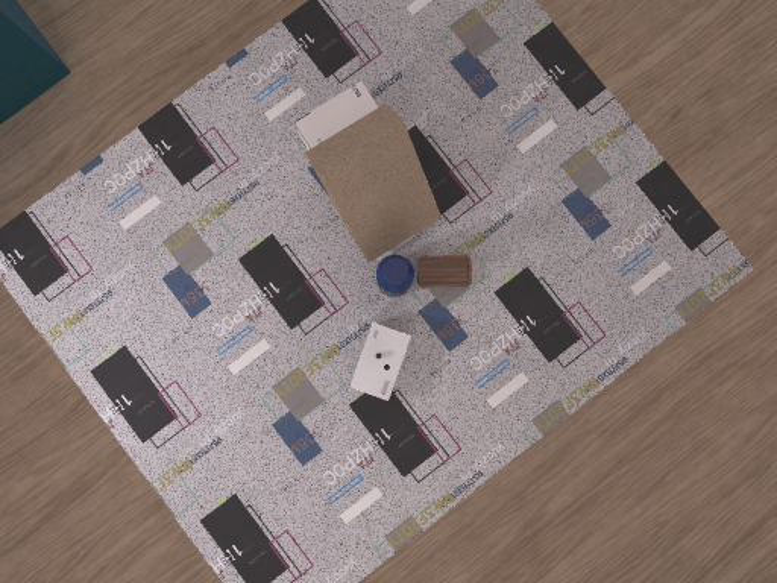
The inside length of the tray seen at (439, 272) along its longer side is 6 cm.
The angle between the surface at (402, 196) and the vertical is 36°.
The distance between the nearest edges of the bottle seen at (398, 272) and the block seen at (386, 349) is 4 cm.
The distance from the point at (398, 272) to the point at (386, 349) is 12 cm.
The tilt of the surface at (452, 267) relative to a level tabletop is 1°.
